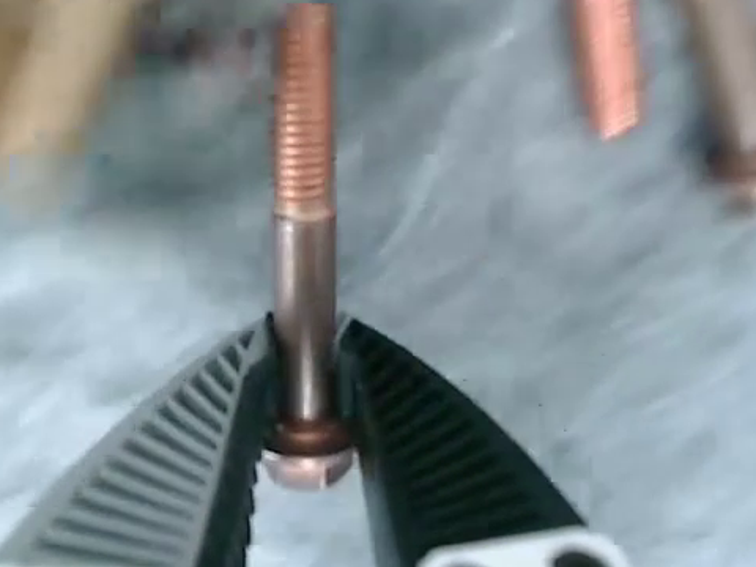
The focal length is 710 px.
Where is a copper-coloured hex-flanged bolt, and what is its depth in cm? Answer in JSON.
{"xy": [311, 444], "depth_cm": 11.7}
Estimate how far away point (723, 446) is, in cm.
15.6
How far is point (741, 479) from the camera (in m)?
0.159
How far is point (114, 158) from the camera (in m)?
0.129
